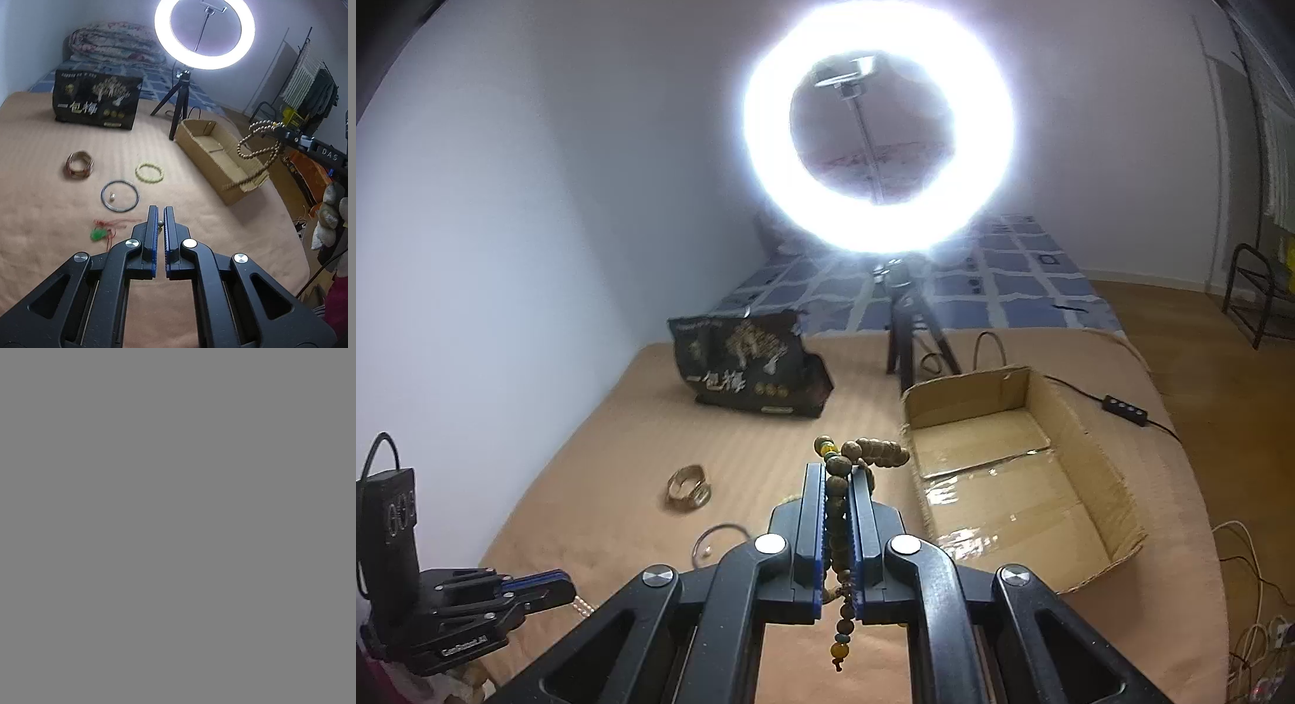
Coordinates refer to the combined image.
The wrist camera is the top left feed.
Input: Report the depth value at the surface at [292, 239]. In mm, please.
Output: It's 385 mm away.
Input: From the camera, how far is the tan bed cover seen at [24, 219], in mm?
Output: 186 mm.
Input: How far off is the surface at [196, 200] from whoever took this picture, in mm?
Output: The depth is 355 mm.
Input: please estimate depth for the surface at [127, 202]
In mm, please.
Output: The surface at [127, 202] sits about 293 mm away.
